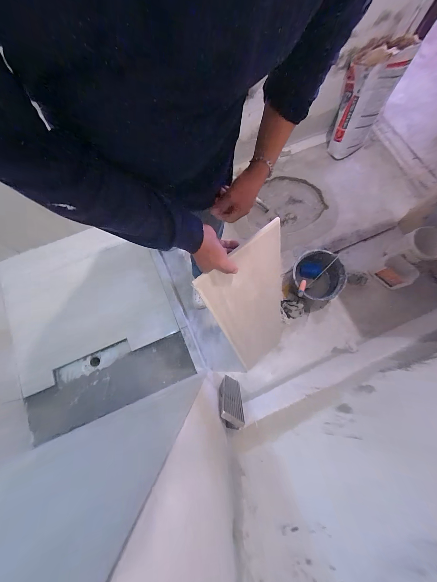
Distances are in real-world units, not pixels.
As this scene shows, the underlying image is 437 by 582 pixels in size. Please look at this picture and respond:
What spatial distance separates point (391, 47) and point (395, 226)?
84.6 centimetres

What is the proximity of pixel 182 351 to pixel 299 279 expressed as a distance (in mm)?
729

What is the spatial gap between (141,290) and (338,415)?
109.8cm

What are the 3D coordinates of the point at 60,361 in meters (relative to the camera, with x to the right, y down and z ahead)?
(-0.817, 0.365, 1.114)

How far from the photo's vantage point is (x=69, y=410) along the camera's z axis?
1.059m

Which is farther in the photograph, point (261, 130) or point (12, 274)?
point (12, 274)

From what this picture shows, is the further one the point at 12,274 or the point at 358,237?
the point at 358,237

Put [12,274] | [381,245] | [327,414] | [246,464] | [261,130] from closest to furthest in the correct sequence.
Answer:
1. [261,130]
2. [246,464]
3. [327,414]
4. [12,274]
5. [381,245]

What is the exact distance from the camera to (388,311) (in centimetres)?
114.8

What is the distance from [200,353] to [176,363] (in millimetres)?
134

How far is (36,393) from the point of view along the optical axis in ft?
3.470

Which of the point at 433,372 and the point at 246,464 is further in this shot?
the point at 433,372

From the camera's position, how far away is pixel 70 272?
3.745 feet

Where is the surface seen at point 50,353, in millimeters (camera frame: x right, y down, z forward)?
(-855, 321, 1098)

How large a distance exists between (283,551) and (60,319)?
1236 millimetres

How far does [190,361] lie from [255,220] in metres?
0.896

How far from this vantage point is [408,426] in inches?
26.69

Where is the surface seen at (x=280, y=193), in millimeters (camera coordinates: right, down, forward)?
(387, -615, 1355)

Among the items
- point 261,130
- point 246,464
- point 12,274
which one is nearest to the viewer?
point 261,130

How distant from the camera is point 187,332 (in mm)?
1113

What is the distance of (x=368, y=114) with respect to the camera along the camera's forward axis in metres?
1.295

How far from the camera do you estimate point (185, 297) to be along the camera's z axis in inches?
48.18

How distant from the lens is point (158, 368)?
113.2 cm
